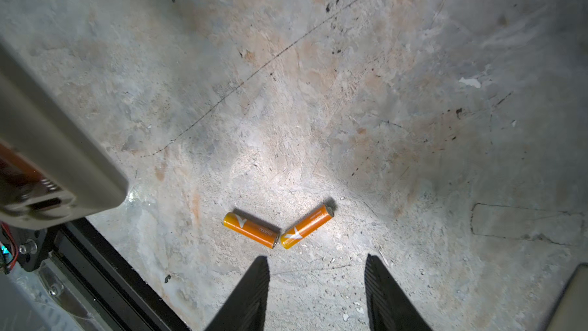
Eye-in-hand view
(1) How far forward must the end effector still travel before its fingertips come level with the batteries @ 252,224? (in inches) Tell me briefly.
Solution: Looks like 2.4 in.
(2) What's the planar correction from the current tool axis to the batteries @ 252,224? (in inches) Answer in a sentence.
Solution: Move 1.8 in to the left and 1.5 in down.
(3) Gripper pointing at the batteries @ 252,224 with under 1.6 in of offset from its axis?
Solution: No.
